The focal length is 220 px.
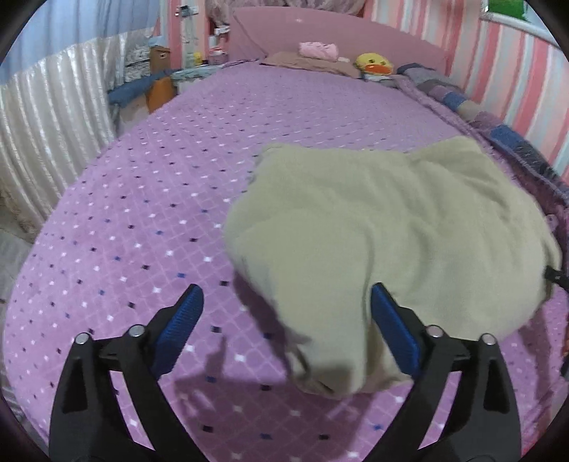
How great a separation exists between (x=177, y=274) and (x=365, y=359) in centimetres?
21.0

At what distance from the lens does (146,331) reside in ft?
0.206

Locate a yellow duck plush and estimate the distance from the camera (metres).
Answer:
(373,64), 1.205 metres

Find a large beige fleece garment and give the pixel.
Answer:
[391, 227]

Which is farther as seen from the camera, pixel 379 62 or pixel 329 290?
pixel 379 62

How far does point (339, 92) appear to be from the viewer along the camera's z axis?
0.786m

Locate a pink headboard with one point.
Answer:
(338, 32)

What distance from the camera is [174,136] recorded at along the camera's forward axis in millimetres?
434

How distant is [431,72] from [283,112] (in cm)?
157.2

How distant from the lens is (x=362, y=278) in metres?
0.115

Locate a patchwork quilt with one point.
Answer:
(498, 131)

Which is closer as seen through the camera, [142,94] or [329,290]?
[329,290]

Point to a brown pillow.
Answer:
(309, 62)

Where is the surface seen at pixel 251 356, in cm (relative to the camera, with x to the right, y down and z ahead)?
(-3.0, 12.2, 17.8)

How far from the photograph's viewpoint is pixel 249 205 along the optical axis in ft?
0.539

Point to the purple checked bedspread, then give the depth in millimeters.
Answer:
(142,213), 276 millimeters

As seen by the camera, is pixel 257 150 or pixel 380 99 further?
pixel 380 99

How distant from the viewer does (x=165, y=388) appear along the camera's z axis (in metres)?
0.143

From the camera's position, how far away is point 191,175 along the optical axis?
33.9cm

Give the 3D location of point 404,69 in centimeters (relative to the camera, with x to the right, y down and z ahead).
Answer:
(97.3, -127.2, 121.8)

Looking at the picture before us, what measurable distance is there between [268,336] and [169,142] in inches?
17.23

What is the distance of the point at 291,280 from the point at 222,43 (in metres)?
2.098

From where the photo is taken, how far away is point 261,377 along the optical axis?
16.5cm
